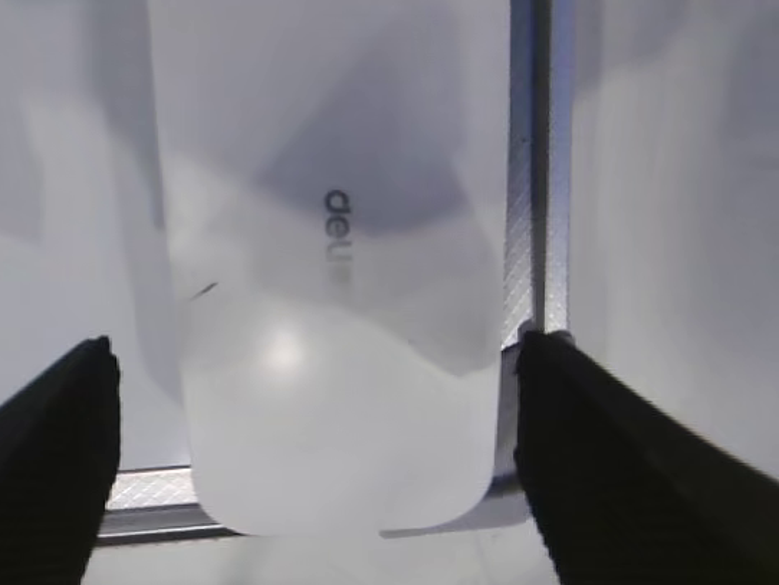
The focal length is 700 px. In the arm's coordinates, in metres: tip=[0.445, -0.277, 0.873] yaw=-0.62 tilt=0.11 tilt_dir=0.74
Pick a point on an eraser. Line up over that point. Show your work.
Eraser: pixel (328, 200)
Going straight down, the gripper lands at: (313, 348)
Error right in the image ≈ 0.003 m
Error up in the image ≈ 0.029 m
Image right, in the arm's axes = (cos(yaw), sin(yaw)) = (cos(-0.62), sin(-0.62)) = (0.814, -0.581)
Image up, in the arm's axes = (-sin(yaw), cos(yaw)) = (0.581, 0.814)
Move = error right * image right + error up * image up = 0.003 * (0.814, -0.581) + 0.029 * (0.581, 0.814) = (0.019, 0.022) m
Goal = tip + move = (0.445, -0.277) + (0.019, 0.022) = (0.464, -0.255) m
Distance to move = sqrt(0.019^2 + 0.022^2) = 0.029 m
Lined up before moving (within 0.02 m)? 0.029 >= 0.02, so no
